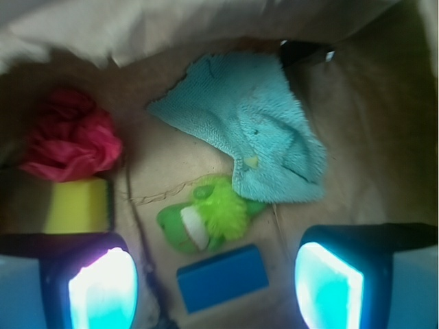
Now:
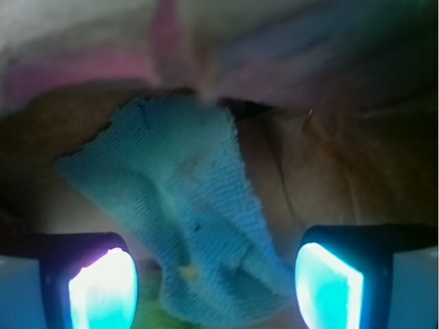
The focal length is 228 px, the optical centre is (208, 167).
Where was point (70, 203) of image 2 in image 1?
[158, 134]
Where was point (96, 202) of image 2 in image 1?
[179, 129]
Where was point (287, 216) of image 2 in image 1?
[315, 138]
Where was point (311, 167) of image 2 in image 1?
[332, 100]
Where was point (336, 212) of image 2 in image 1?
[352, 132]
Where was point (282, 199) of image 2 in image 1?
[311, 126]
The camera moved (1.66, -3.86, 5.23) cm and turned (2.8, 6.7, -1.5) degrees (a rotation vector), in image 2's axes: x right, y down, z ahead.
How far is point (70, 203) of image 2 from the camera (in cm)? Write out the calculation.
Same point in image 1: (158, 134)
Lens distortion: too large to triangulate
Depth by eye: about 12.1 cm
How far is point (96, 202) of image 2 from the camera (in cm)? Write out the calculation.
Same point in image 1: (179, 129)
Lens distortion: small
With the camera's turn undone = (179, 129) rotated by (-2.8, -6.7, 1.5) degrees = (153, 139)
Disparity in y = 139 - 202 = -63 px
Pixels from centre = 139 - 167 = -28 px
Depth = (focal length * move down - pixels from centre * move ahead) / disparity = (228 * (-3.86) - (-28) * 5.23) / (-63) = (-880.08 - (-146.44)) / (-63) = -733.64 / (-63) = 11.6 cm
